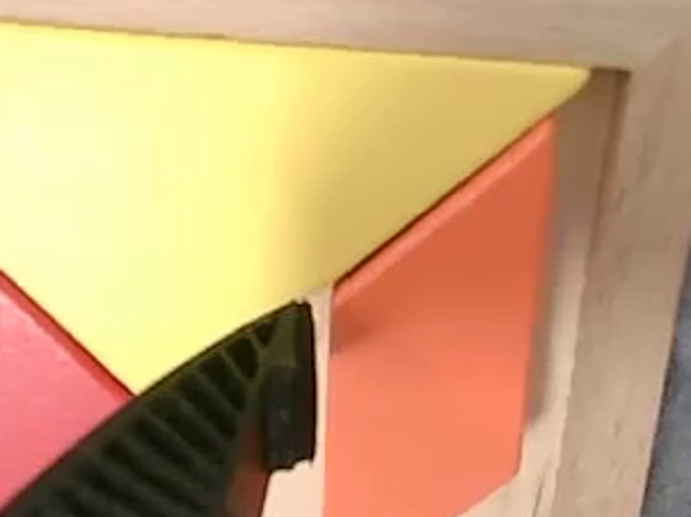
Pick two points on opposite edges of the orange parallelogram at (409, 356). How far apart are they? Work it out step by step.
Real span ~ 2.6 cm
Opposite edges: (330, 347), (534, 371)
Apparent span = sqrt((534 - 330)**2 + (371 - 347)**2) = 205 px
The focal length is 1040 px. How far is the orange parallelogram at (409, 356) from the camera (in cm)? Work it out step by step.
Depth = focal length * real span / apparent span = 1040 * 2.6 / 205 = 13.2 cm
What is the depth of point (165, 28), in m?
0.118
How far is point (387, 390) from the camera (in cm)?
13.1
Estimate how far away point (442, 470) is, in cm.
13.6
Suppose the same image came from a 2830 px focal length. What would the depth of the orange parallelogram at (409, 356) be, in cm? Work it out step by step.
Depth = focal length * real span / apparent span = 2830 * 2.6 / 205 = 35.9 cm
